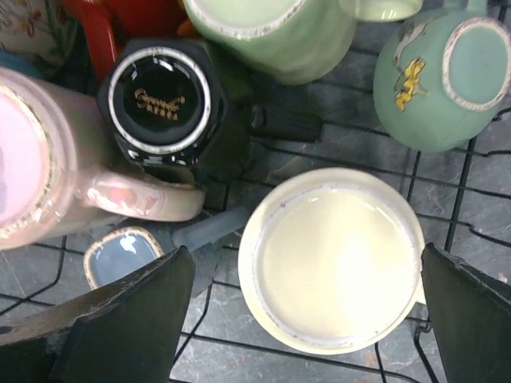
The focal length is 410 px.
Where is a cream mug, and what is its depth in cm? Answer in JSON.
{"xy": [26, 178], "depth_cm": 18.1}
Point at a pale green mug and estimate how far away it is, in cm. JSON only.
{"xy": [445, 58], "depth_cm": 22.0}
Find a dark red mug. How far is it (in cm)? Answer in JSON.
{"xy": [123, 12], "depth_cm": 22.4}
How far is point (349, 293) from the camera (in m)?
0.21
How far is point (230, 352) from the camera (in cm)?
33.7
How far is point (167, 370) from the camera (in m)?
0.12
